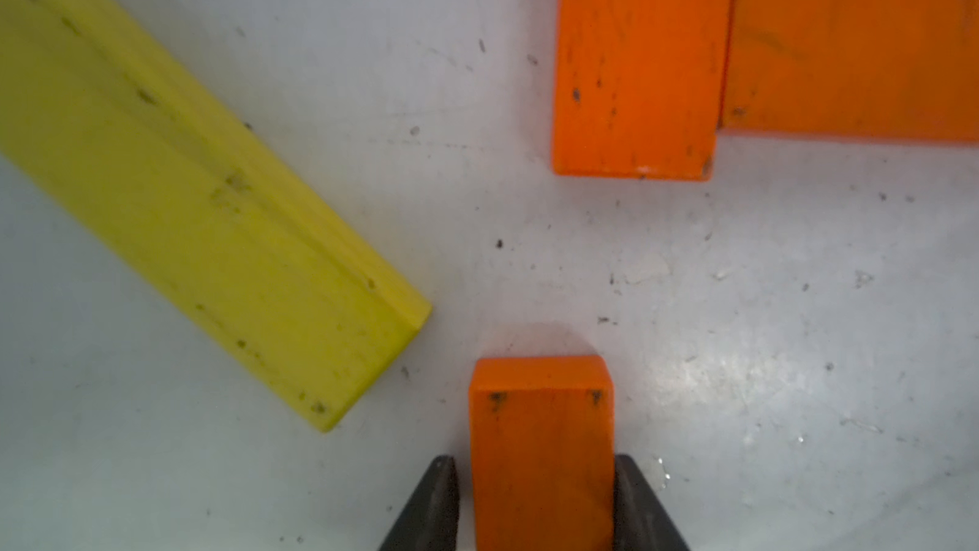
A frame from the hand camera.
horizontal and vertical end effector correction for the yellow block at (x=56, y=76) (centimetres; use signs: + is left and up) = +7.5, +8.0
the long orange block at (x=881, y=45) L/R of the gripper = right
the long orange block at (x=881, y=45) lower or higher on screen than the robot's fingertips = higher
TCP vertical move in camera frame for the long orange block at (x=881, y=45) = up
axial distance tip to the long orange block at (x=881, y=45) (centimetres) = 1.3
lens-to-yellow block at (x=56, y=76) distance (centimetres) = 6.7
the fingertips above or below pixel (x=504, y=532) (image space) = above
